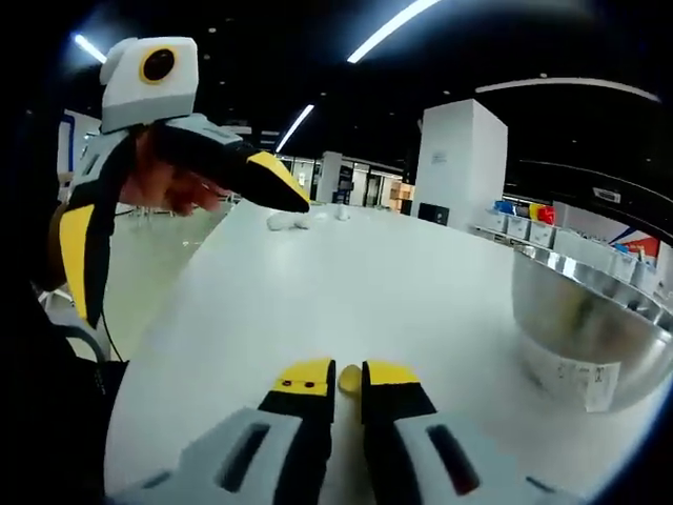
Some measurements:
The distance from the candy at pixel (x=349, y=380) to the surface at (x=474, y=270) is 0.374 m.
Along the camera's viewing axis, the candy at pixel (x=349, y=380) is 0.113 m out.
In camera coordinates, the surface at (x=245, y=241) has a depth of 0.376 m.
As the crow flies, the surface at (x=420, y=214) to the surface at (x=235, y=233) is 2.823 m.
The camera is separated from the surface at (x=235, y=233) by 0.427 m.
